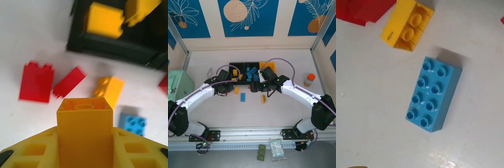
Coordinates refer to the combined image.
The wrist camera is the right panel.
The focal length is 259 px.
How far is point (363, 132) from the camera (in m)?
0.297
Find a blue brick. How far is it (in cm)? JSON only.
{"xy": [434, 93], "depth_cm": 22.8}
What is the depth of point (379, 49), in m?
0.287
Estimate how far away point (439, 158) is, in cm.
25.2
